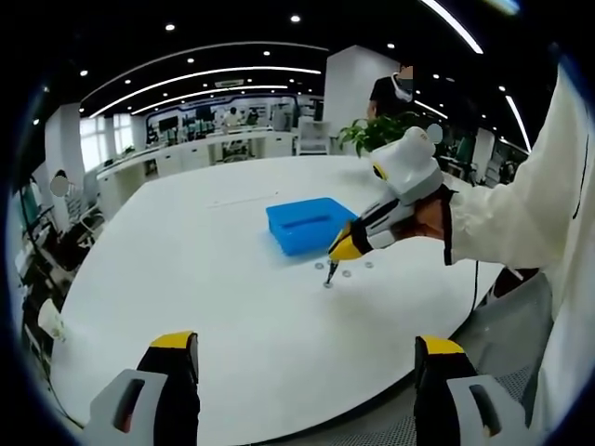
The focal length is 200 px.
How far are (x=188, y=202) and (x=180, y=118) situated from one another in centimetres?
501.1

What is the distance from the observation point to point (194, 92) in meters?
3.430

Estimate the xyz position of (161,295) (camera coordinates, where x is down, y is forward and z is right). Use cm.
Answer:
(9.5, 26.4, -25.8)

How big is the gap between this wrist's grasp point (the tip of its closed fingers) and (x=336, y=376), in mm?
133

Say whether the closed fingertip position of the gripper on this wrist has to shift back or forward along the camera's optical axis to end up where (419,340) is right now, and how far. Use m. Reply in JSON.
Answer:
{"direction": "back", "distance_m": 0.026}

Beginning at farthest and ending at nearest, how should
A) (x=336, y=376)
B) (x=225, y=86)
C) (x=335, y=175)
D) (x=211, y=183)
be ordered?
(x=225, y=86) → (x=335, y=175) → (x=211, y=183) → (x=336, y=376)

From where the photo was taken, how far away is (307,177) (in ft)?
2.508

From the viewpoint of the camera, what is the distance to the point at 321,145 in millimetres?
2622

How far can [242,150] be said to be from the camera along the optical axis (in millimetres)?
3832

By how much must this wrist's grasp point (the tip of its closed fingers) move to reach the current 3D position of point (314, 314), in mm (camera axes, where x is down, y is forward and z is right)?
(48, 154, 5)

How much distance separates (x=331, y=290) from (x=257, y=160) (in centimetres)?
94.3

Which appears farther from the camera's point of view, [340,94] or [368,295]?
[340,94]

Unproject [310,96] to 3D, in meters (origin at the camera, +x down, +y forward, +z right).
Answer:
(-3.910, 4.270, 0.035)

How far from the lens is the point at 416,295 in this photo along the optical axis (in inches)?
11.80

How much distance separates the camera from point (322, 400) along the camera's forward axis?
168 mm

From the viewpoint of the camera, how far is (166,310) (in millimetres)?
241

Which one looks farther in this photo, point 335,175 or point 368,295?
point 335,175

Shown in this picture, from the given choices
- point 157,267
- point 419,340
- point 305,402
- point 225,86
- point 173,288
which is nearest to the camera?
point 419,340

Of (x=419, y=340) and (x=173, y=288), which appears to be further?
(x=173, y=288)

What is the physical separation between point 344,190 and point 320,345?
55.7cm

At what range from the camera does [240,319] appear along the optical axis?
0.831 feet

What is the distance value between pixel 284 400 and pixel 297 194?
1.832 ft

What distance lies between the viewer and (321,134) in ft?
8.330

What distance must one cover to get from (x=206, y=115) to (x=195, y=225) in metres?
5.042

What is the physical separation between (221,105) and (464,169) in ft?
17.147

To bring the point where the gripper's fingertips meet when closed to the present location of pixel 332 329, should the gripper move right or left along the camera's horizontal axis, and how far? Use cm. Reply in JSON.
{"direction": "right", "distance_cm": 2.9}

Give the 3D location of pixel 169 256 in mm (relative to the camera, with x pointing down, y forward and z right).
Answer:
(34, 344, -298)
